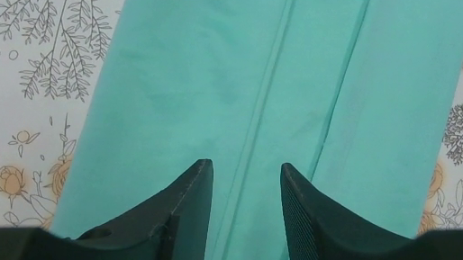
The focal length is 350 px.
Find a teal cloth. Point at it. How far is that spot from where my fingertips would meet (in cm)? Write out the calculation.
Where the fingertips would meet: at (243, 169), depth ≈ 14.9 cm
Teal cloth: at (296, 35), depth ≈ 25.4 cm
Forward = object depth − fingertip depth = 25.4 − 14.9 = 10.5 cm
Right of the fingertips ≈ 3.7 cm
Down from the fingertips ≈ -8.3 cm
Total distance = √(forward² + right² + down²) = √(10.5² + 3.7² + (-8.3)²) = 13.9 cm
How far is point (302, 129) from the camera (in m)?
0.250
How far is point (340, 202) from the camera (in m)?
0.250
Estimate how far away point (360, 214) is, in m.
0.251
